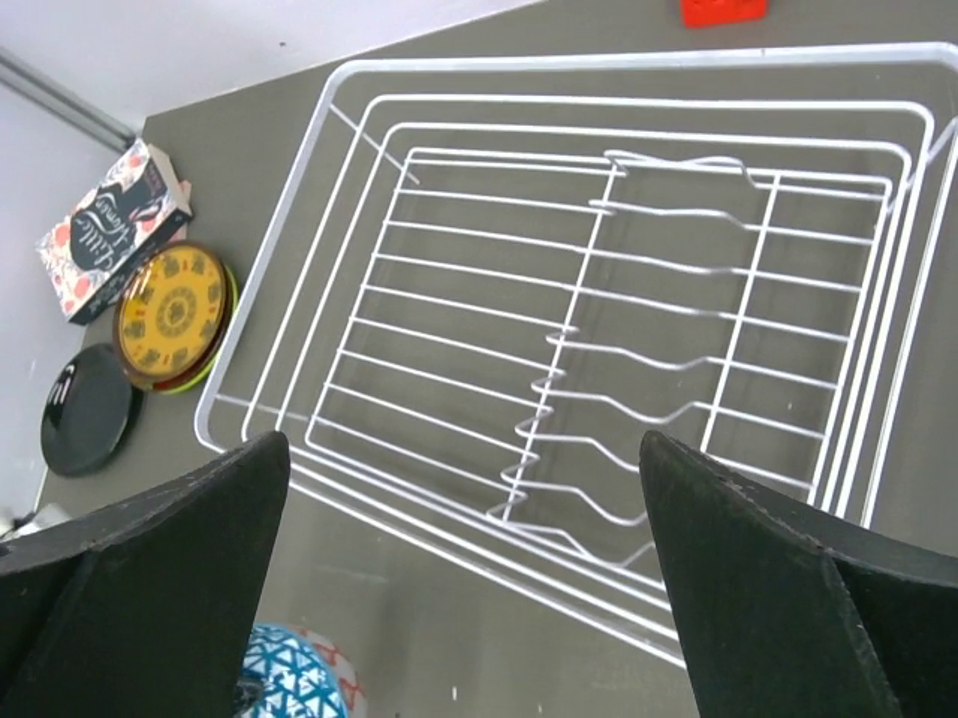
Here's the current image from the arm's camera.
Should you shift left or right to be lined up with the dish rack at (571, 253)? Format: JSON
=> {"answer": "right"}
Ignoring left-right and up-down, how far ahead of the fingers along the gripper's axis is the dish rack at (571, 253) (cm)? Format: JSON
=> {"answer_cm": 27.7}
